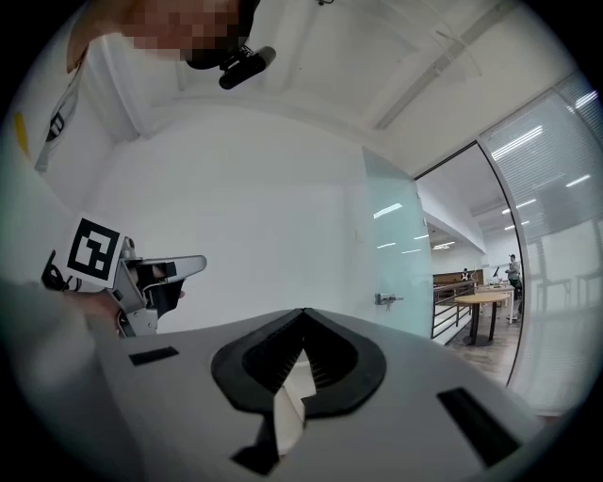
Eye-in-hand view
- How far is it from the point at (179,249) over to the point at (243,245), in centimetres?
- roughly 37.3 centimetres
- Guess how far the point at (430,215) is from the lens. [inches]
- roughly 72.8 inches
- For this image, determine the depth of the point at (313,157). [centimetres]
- roughly 105.8 centimetres
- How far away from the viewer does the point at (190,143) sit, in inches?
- roughly 30.5 inches
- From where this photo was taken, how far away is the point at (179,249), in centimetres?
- roughly 64.6 centimetres
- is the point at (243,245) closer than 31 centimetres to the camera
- no
